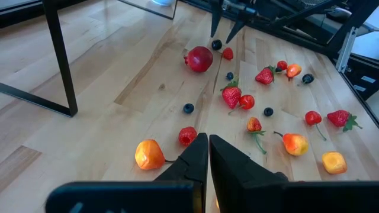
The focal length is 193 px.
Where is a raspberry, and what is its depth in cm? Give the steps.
Pixel: (187, 136)
Endpoints: (179, 142), (194, 128)
Apparent size = √((194 − 179)² + (142 − 128)²) = 21 px
True size ≈ 2.7 cm
Depth = focal length × true size ÷ apparent size = 193 × 2.7 ÷ 21 = 24.8 cm
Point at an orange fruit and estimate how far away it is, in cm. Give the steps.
Pixel: (148, 154)
Endpoints: (138, 144), (159, 168)
Apparent size = √((159 − 138)² + (168 − 144)²) = 32 px
True size ≈ 3.5 cm
Depth = focal length × true size ÷ apparent size = 193 × 3.5 ÷ 32 = 21.1 cm
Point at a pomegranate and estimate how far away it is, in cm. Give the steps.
Pixel: (200, 60)
Endpoints: (190, 68), (209, 50)
Apparent size = √((209 − 190)² + (68 − 50)²) = 26 px
True size ≈ 5.0 cm
Depth = focal length × true size ÷ apparent size = 193 × 5.0 ÷ 26 = 37.1 cm
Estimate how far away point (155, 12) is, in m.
0.523
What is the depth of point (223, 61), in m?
0.440
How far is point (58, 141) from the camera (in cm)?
21.7
